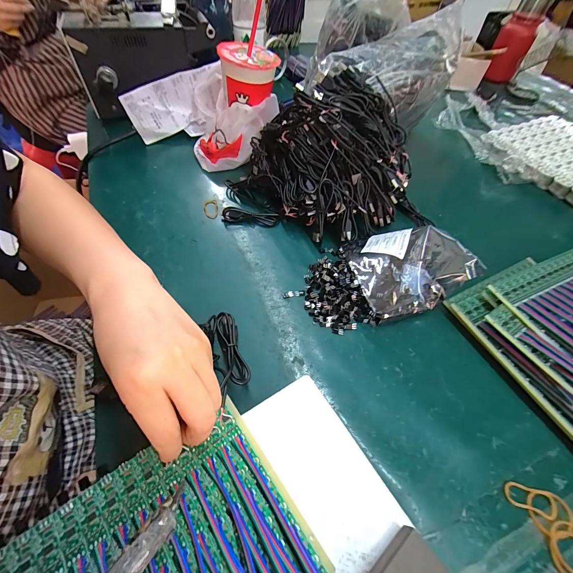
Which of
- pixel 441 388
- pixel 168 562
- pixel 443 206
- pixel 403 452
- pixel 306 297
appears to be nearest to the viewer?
pixel 168 562

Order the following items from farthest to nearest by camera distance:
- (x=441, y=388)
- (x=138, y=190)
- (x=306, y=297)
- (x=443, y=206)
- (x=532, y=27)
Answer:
(x=532, y=27) > (x=443, y=206) > (x=138, y=190) > (x=306, y=297) > (x=441, y=388)

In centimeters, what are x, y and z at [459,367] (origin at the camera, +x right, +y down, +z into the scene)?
(18.0, 8.4, 29.4)

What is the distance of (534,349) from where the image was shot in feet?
0.886

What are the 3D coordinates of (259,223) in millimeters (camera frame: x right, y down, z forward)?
(-39, -90, 405)

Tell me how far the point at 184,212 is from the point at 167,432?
313 mm

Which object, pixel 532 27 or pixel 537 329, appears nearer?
pixel 537 329

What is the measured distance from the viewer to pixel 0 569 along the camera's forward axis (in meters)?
0.163

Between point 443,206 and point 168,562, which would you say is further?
point 443,206

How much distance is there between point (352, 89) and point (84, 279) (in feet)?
1.296

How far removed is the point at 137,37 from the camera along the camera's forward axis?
464mm

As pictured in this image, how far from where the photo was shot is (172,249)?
0.368 m

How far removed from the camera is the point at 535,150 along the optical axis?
52.3 centimetres

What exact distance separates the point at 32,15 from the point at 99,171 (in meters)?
0.691

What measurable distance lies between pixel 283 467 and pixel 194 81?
57.8cm

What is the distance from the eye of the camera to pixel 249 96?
1.382 feet

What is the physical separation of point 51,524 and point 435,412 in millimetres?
301

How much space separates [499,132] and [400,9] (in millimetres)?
297

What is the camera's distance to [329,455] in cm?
21.1

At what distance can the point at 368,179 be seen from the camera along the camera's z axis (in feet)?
1.237

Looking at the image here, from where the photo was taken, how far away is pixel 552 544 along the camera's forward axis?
0.691 feet

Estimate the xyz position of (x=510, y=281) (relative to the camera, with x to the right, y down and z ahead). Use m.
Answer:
(0.248, -0.005, 0.313)

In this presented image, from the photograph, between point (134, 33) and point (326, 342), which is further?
point (134, 33)
